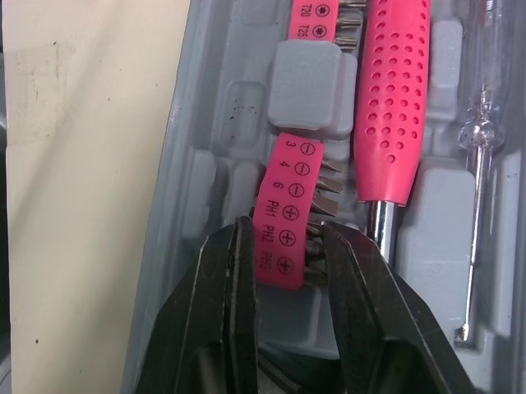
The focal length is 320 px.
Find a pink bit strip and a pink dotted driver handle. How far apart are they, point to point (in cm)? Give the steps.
Pink bit strip: at (287, 222), depth ≈ 9.5 cm
Pink dotted driver handle: at (394, 107), depth ≈ 9.7 cm
Offset across the image ≈ 4.8 cm
Depth offset = 9.7 − 9.5 = 0.2 cm
Straight-line distance = √(offset across the image² + depth offset²) = √(4.8² + 0.2²) = 4.8 cm
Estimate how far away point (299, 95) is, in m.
0.102
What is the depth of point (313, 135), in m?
0.104
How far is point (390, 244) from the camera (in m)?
0.096
